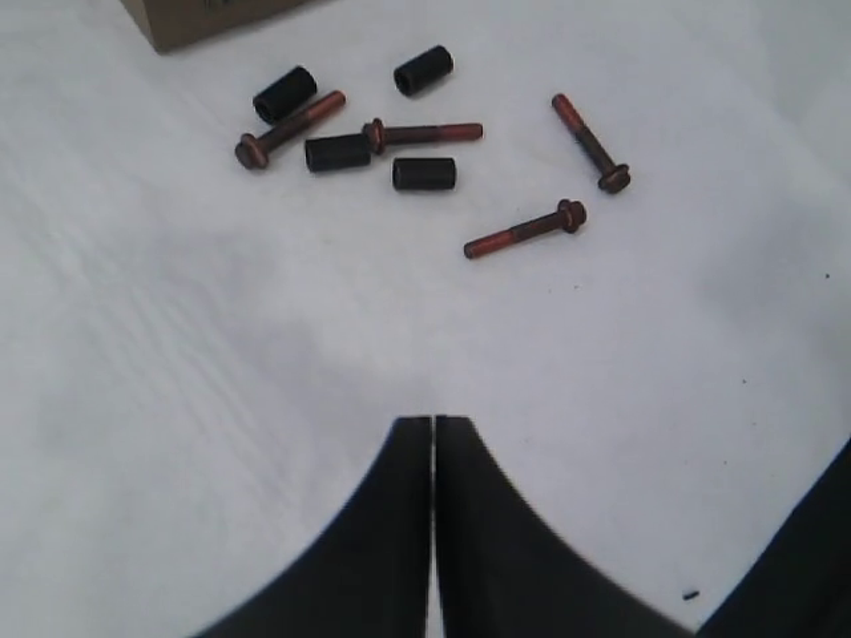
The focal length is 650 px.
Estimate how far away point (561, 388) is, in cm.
34.1
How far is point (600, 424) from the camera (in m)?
0.337
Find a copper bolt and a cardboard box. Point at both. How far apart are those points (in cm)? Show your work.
Copper bolt: pixel (572, 215), depth ≈ 37.0 cm
Cardboard box: pixel (173, 23), depth ≈ 36.3 cm
Difference in the image plane ≈ 24.4 cm
Depth difference = 37.0 - 36.3 = 0.7 cm
Distance = sqrt(difference in the image plane^2 + depth difference^2) = sqrt(24.4^2 + 0.7^2) = 24.4 cm
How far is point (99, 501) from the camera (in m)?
0.285
